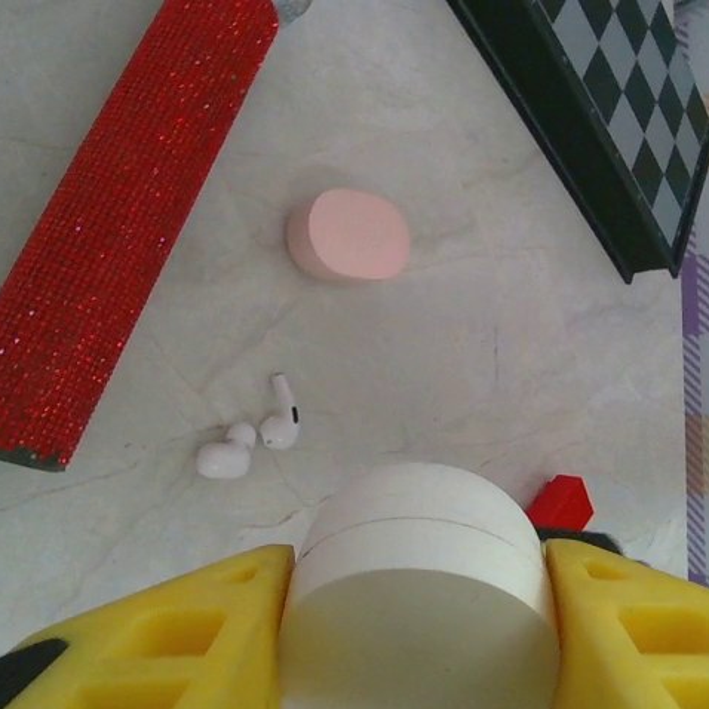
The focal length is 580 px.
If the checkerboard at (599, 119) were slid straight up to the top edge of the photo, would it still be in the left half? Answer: no
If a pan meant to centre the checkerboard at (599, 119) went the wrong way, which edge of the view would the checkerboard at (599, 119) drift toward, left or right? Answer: right
